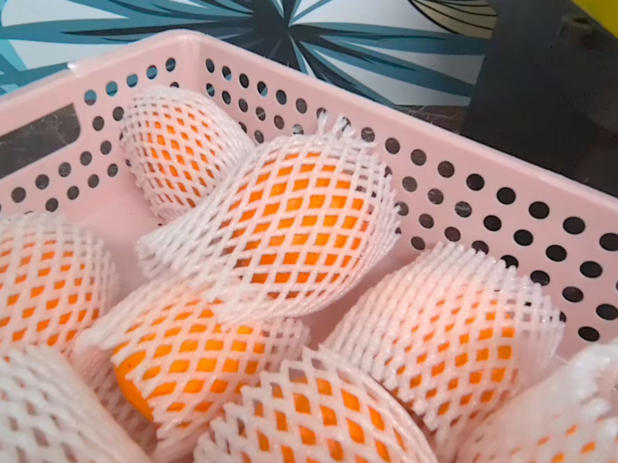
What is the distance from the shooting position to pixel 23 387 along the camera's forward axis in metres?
0.125

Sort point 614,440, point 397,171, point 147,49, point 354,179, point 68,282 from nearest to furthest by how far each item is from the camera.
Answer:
point 614,440 → point 68,282 → point 354,179 → point 397,171 → point 147,49

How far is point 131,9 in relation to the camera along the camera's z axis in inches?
14.81

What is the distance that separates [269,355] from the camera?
0.181 meters

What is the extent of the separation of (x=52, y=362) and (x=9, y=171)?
0.463 feet

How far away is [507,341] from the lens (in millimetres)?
189

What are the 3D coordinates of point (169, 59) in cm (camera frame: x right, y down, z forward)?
(-9.4, -10.5, 29.3)

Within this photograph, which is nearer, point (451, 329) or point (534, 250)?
point (451, 329)

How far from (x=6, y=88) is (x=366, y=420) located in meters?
0.438

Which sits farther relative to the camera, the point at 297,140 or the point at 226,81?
the point at 226,81

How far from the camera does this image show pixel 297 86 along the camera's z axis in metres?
0.264

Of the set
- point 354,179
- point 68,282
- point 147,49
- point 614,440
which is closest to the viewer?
point 614,440

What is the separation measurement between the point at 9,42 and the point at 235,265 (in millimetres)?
348

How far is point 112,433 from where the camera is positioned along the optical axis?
13.1 centimetres

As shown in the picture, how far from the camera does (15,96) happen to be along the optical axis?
222 mm

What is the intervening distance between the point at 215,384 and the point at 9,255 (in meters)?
0.091

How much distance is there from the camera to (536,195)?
0.218 m

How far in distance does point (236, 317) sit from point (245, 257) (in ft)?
0.083

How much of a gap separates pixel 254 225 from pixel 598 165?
15.9 cm

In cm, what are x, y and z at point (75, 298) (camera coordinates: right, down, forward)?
(-9.5, 2.5, 17.1)

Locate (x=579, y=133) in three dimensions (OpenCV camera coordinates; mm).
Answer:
(119, -40, 224)

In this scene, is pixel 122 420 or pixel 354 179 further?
pixel 354 179

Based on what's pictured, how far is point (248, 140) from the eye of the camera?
0.895ft
